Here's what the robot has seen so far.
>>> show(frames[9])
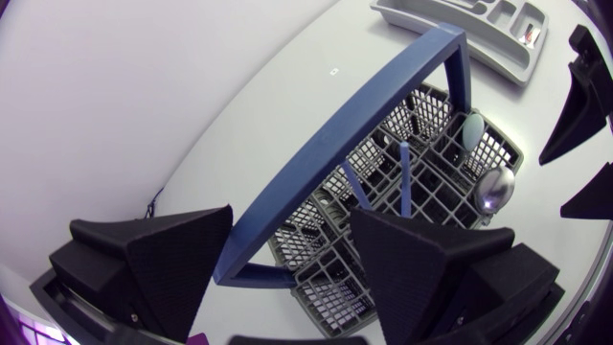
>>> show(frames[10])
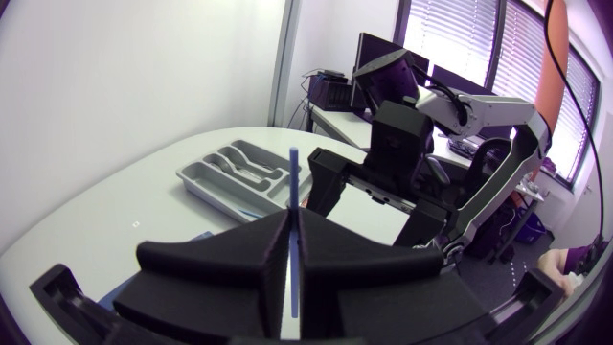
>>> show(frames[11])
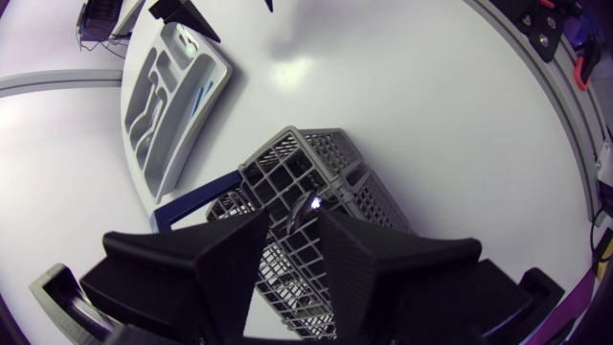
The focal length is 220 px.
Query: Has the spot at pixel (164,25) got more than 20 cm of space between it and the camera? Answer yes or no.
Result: yes
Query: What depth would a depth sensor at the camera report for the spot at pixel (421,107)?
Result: 20.8 cm
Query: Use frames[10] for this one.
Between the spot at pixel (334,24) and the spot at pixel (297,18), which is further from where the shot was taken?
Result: the spot at pixel (334,24)
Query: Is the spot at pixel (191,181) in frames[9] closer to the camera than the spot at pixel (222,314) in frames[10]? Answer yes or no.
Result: no
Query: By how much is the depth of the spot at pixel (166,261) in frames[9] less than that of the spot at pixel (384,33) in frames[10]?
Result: 172.4 cm
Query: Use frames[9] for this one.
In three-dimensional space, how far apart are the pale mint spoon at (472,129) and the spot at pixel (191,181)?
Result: 65.4 cm
